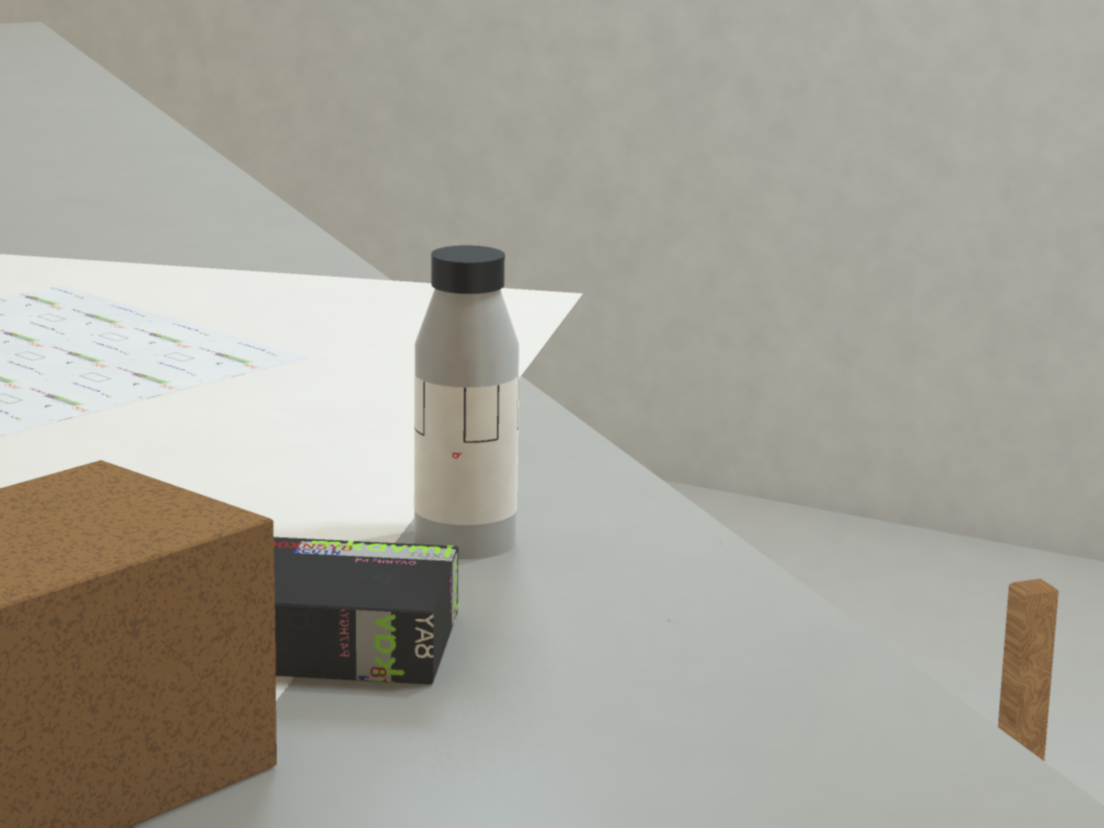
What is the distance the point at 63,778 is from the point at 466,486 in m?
0.292

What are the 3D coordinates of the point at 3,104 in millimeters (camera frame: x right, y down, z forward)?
(-435, -246, 2006)

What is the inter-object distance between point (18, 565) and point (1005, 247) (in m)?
2.942

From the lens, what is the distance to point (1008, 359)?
142.93 inches

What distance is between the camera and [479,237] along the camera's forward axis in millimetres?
4000

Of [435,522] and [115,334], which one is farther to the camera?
[115,334]

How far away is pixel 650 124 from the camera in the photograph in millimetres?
3807

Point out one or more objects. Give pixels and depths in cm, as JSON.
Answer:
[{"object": "bottle", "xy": [466, 408], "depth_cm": 102.2}]

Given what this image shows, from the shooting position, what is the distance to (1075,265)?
3548mm

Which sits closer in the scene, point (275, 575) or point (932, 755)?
point (932, 755)

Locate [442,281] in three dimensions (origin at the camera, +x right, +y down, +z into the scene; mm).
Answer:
(-44, -53, 1018)

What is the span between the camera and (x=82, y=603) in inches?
30.20

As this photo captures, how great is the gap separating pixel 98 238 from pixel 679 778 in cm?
83.0

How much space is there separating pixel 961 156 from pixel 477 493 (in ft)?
8.712

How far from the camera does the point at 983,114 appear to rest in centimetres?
355.6

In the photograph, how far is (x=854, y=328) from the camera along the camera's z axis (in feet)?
12.248

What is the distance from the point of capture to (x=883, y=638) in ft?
10.973

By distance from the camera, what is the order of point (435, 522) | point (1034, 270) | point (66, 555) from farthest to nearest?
point (1034, 270) > point (435, 522) > point (66, 555)
